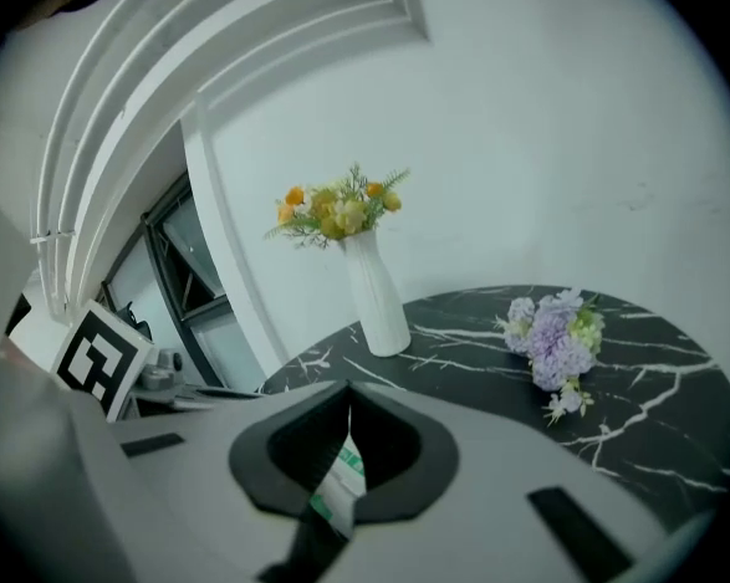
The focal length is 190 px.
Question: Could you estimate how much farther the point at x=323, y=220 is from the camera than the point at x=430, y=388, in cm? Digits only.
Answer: 6.0

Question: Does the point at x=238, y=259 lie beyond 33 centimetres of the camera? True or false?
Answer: True

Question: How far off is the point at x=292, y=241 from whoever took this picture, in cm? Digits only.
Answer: 60.3

